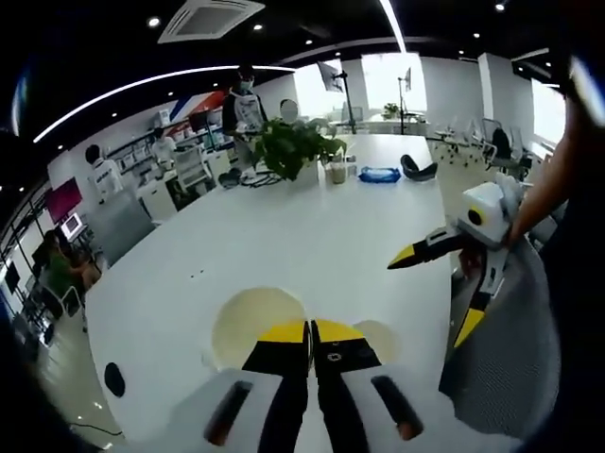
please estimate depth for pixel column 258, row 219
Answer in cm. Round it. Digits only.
69
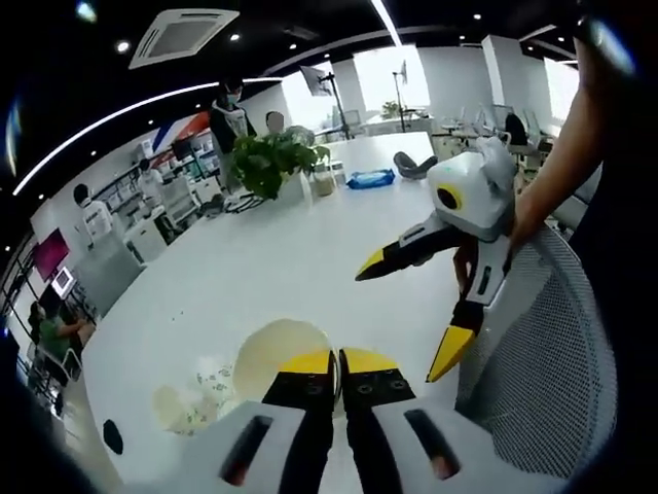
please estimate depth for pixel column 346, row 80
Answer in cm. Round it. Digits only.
445
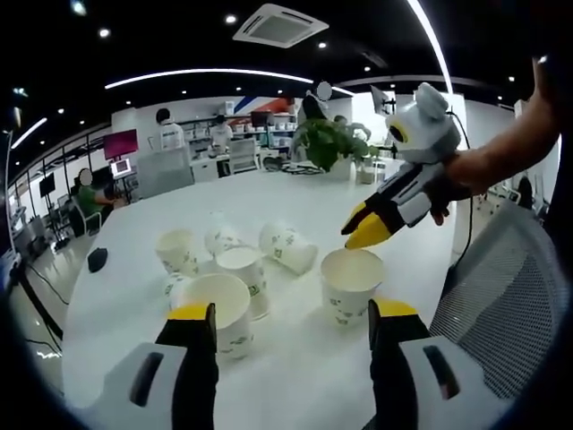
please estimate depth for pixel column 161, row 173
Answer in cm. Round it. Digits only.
129
